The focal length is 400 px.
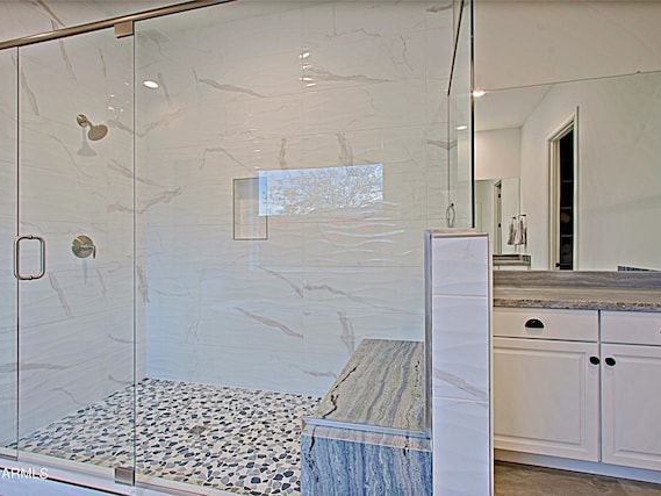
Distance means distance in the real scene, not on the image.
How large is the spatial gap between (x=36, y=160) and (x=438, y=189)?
92.4 inches

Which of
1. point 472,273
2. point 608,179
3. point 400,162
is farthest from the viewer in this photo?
point 400,162

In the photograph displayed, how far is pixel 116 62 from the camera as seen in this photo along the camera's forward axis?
8.98ft

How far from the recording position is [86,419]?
2.37 meters

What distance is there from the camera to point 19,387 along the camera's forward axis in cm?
220

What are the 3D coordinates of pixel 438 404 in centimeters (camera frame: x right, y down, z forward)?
(29, 42, 106)

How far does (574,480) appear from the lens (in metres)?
1.68

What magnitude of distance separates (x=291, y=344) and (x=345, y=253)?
75 centimetres

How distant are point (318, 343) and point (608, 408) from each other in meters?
1.65

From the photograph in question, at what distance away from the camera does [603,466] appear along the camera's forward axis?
1.69m

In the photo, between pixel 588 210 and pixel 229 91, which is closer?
pixel 588 210

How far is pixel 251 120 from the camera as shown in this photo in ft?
9.43

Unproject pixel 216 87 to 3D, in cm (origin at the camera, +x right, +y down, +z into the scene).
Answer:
(-83, -117, 295)

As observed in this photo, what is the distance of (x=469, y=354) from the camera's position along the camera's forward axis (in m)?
1.04

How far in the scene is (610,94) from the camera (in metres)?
2.11

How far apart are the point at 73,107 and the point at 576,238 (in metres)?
3.04

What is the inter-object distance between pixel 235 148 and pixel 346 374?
6.26 feet

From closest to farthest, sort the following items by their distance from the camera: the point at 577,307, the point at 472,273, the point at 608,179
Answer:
the point at 472,273, the point at 577,307, the point at 608,179

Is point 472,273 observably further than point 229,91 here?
No

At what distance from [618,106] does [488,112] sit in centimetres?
64

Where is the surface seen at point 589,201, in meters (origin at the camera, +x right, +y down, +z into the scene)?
(1.39, -0.25, 2.15)

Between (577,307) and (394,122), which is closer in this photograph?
(577,307)

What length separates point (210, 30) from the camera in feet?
9.69
